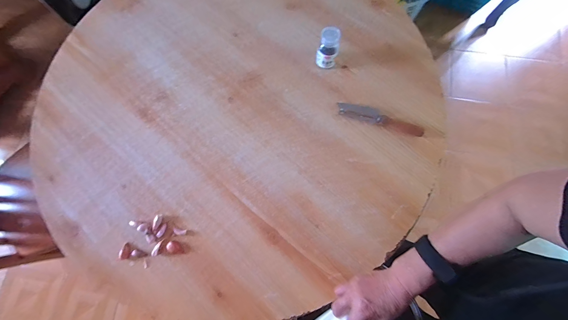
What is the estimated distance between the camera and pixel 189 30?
0.649 m

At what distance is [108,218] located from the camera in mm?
523

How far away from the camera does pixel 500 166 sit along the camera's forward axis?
4.068 feet

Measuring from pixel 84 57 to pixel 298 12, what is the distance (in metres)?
0.568

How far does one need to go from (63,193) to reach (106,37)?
413 mm

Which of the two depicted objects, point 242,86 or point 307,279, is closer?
point 307,279

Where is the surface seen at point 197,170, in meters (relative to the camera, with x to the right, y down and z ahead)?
(-0.192, 0.022, 0.540)

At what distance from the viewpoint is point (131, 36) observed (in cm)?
64.6

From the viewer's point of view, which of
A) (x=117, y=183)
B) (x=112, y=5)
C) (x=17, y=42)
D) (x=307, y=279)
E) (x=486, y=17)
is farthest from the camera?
(x=17, y=42)

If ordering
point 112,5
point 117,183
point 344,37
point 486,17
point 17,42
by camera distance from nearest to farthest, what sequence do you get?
point 117,183 < point 344,37 < point 112,5 < point 486,17 < point 17,42

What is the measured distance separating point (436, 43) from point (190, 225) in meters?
1.769

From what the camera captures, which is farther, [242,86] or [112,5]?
[112,5]

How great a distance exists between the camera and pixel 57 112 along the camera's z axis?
1.964 feet

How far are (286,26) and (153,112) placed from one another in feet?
1.301

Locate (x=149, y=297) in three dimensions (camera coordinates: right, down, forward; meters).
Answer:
(-0.258, 0.264, 0.468)

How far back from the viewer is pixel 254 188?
1.717ft

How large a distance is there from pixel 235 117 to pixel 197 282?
351 millimetres

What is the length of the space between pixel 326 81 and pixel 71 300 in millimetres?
1532

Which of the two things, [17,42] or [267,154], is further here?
[17,42]

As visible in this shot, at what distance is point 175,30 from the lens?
65.2 cm

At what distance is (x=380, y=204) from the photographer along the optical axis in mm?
519

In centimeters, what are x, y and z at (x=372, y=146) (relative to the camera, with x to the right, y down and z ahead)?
(19.7, -3.0, 54.8)

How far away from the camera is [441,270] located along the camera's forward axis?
1.110 ft
